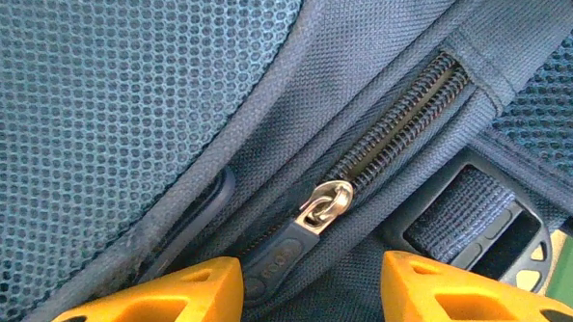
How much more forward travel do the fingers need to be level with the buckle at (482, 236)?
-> 0.5 cm
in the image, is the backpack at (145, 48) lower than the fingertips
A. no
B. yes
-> A.
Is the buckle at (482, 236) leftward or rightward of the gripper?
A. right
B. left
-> A.
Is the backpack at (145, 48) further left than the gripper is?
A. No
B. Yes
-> B.
